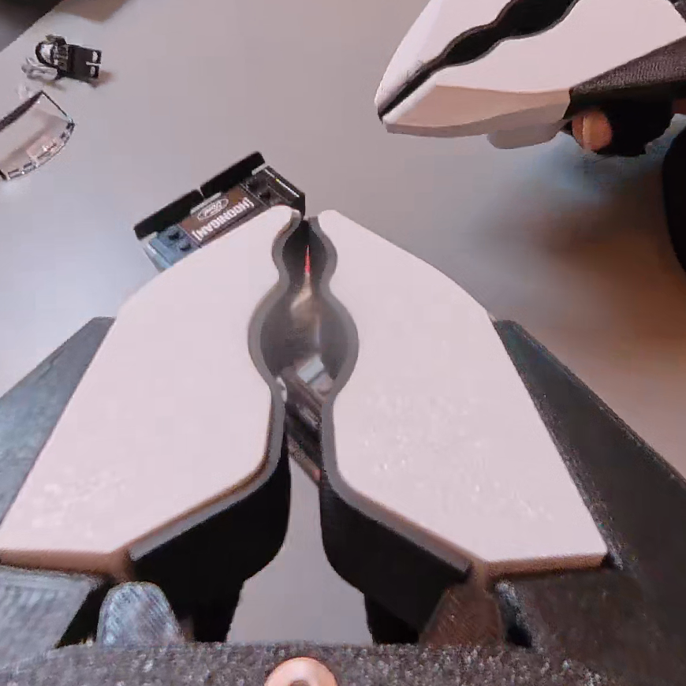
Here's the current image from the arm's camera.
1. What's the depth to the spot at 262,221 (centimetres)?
11.6 centimetres.
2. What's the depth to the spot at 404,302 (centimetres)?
9.9 centimetres.
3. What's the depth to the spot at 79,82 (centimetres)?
33.1 centimetres.
